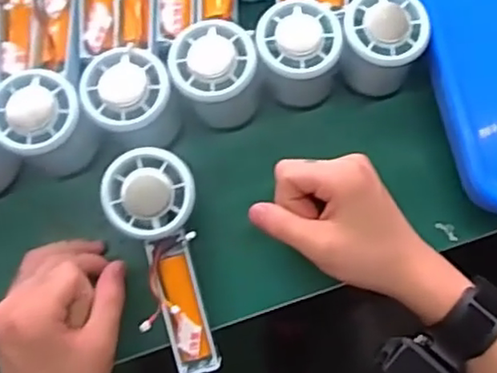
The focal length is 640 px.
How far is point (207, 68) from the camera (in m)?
0.41
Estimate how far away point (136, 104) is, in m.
0.41
